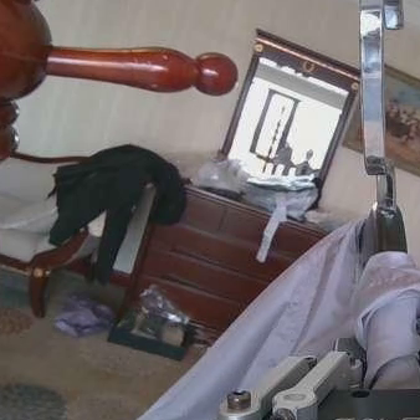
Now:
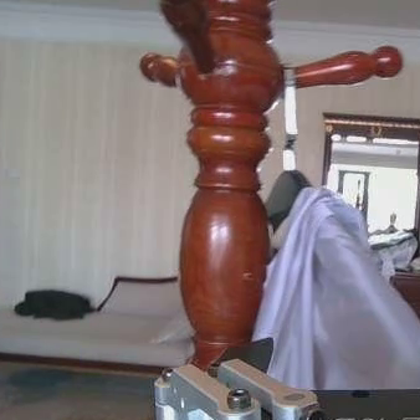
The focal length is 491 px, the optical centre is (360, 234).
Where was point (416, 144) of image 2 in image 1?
[345, 94]
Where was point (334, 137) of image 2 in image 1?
[262, 59]
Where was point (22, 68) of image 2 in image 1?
out of view
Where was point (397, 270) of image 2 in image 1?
[288, 217]
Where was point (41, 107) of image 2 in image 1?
out of view
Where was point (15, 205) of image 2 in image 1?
out of view
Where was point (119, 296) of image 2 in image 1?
out of view
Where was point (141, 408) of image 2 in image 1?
out of view
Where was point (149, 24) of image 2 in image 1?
out of view
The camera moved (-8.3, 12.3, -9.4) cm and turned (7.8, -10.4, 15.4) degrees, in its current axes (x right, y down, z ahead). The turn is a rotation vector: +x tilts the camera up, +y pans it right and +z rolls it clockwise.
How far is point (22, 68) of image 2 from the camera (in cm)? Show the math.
In image 1: out of view, so can't triangulate
Depth by eye ~ 347.8 cm
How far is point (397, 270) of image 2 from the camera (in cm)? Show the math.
In image 1: (288, 217)
Lens distortion: small
With the camera's turn undone = (288, 217) rotated by (-7.8, 10.4, -15.4) degrees = (384, 291)
Shift in y = 291 - 270 = 21 px
Pixels from centre = 291 - 234 = 57 px
Depth = (focal length * move down - pixels from centre * move ahead) / shift = (491 * 12.3 - 57 * (-9.4)) / 21 = (6039.3 - (-535.8)) / 21 = 6575.1 / 21 = 313.1 cm
